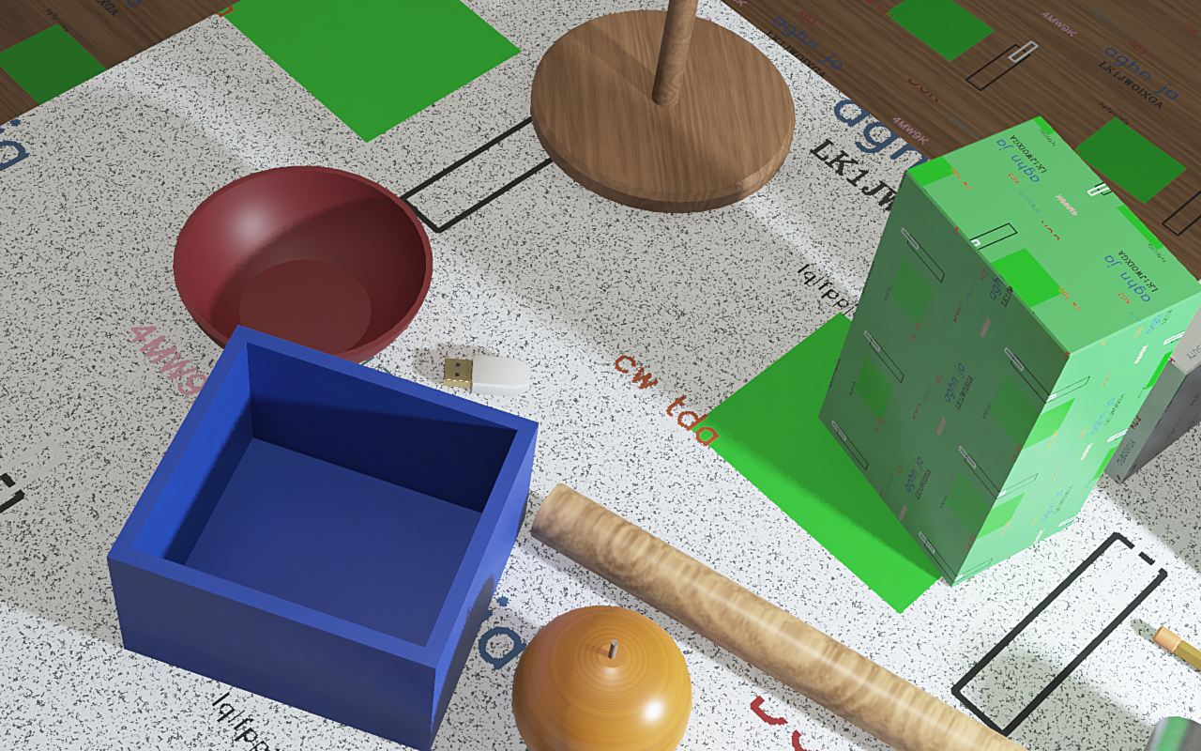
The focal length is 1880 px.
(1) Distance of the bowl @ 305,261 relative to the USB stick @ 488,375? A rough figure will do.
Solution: around 102 millimeters
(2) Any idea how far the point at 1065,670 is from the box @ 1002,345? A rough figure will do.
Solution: around 156 millimeters
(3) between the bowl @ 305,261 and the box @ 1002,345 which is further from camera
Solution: the bowl
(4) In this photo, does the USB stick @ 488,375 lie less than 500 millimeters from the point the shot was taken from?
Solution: no
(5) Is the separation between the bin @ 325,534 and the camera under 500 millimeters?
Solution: no
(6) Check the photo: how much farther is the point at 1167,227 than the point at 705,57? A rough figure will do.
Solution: around 1143 millimeters
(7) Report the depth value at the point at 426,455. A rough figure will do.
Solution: around 746 millimeters
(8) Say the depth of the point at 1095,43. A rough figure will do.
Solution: around 2235 millimeters
